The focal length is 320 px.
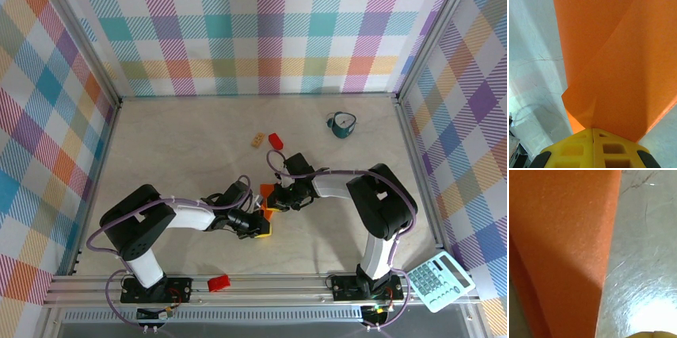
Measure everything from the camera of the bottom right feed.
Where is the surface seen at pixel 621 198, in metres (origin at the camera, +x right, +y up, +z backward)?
(0.007, 0.013, -0.077)

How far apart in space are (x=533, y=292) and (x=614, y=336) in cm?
3.8

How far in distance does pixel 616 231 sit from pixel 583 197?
1.7 cm

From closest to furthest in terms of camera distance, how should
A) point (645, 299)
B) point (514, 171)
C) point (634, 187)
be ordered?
1. point (514, 171)
2. point (634, 187)
3. point (645, 299)

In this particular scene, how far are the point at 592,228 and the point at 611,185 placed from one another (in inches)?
0.41

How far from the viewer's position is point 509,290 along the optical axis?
0.067m

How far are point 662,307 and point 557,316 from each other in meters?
0.048

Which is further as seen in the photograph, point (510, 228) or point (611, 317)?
point (611, 317)

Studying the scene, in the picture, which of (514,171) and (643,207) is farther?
(643,207)

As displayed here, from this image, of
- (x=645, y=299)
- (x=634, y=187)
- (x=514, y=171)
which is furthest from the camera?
(x=645, y=299)

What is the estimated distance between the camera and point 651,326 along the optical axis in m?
0.112

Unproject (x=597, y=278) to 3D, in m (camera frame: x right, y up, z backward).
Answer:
(0.001, -0.006, -0.080)

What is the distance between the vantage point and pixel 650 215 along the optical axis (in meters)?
0.087

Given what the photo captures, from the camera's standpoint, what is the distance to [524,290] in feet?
0.224

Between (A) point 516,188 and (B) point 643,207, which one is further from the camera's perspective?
(B) point 643,207

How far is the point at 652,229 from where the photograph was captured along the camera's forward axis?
0.090m

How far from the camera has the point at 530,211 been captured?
61mm

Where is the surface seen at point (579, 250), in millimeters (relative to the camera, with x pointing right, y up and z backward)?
(-3, 1, -73)

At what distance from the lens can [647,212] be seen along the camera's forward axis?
0.085 meters

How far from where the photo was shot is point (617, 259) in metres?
0.085

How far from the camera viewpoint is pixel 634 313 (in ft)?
0.331
